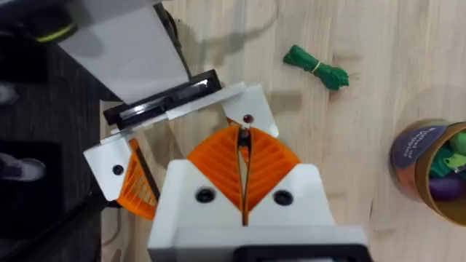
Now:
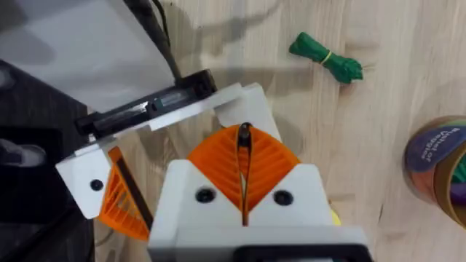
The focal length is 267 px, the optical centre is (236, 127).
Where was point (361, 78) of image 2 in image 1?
[347, 84]
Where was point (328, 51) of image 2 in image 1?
[317, 61]
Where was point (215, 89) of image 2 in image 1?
[221, 86]
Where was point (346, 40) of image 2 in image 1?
[334, 52]
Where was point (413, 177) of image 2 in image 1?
[398, 175]
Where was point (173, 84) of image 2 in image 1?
[187, 80]
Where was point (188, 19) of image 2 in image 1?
[193, 33]
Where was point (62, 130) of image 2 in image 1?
[62, 144]
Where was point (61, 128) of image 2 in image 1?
[61, 142]
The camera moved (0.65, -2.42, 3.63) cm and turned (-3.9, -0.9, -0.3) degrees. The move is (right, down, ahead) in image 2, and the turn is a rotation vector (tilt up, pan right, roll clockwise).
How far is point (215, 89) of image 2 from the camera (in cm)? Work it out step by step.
Same point in image 1: (221, 86)
Lens distortion: small
Without the rotation = (221, 86) rotated by (3.9, 0.9, 0.3) degrees = (225, 67)
Disparity in y = 67 − 89 = -22 px
Pixels from centre = 67 − 127 = -60 px
Depth = (focal length × move down − pixels from centre × move ahead) / disparity = (267 × (-2.42) − (-60) × 3.63) / (-22) = (-646.14 − (-217.8)) / (-22) = -428.34 / (-22) = 19.5 cm
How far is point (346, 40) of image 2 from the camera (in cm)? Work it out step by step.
Same point in image 1: (334, 52)
Lens distortion: small
Without the rotation = (334, 52) rotated by (3.9, 0.9, 0.3) degrees = (341, 32)
Disparity in y = 32 − 40 = -8 px, too small to triangulate
Depth by eye ≈ 36.7 cm
